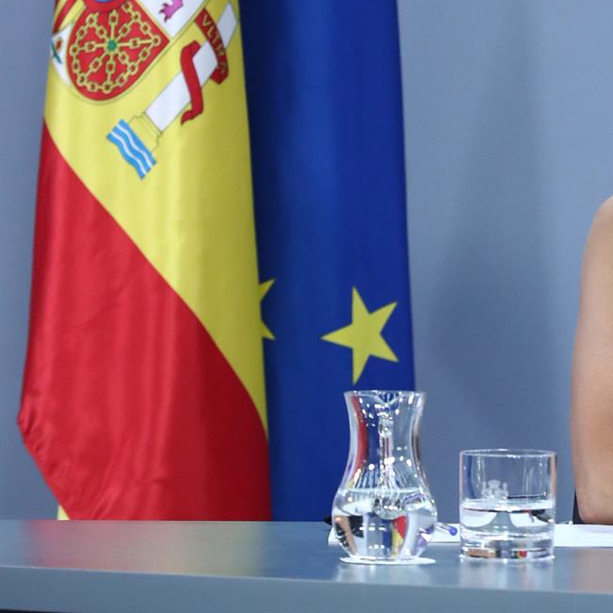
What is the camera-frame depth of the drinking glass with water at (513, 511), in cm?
474.7
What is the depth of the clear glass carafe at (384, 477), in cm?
472.6
